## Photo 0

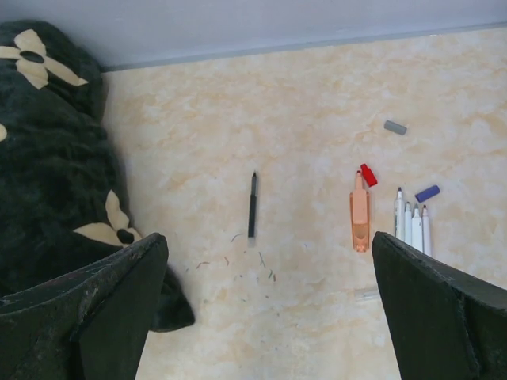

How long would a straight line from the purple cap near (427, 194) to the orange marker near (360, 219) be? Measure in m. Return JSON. {"answer_m": 0.095}
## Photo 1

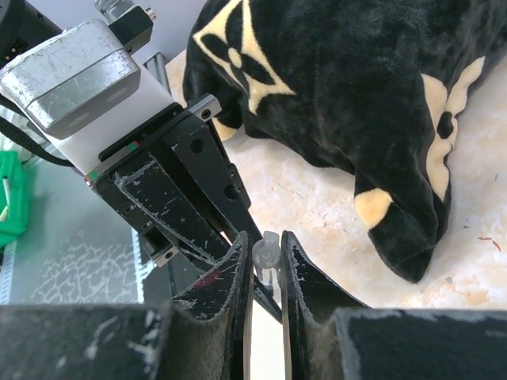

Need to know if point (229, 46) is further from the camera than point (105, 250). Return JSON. {"answer": false}
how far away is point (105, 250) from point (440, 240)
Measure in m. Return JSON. {"answer_m": 0.535}
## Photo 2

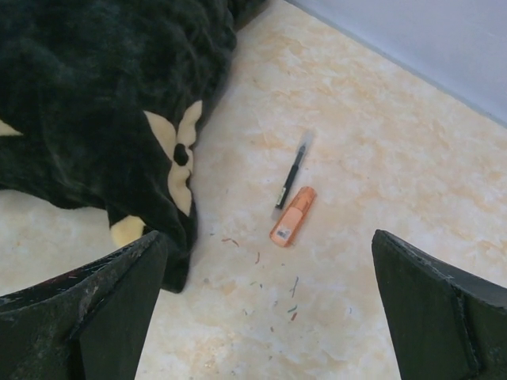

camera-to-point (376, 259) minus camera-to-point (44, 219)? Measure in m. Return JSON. {"answer_m": -0.324}
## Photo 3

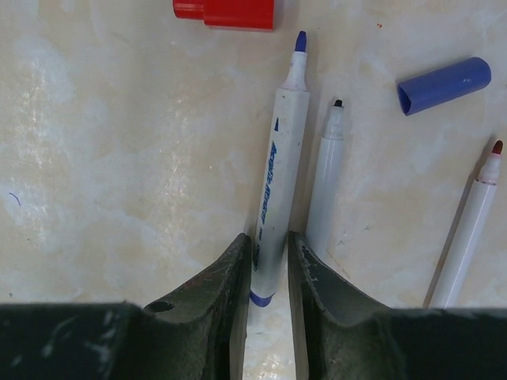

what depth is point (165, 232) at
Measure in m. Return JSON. {"answer_m": 0.153}
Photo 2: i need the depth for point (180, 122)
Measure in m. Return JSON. {"answer_m": 0.439}
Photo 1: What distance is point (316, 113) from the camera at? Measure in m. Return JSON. {"answer_m": 0.342}
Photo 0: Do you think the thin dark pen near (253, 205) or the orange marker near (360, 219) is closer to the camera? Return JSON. {"answer": "orange marker"}
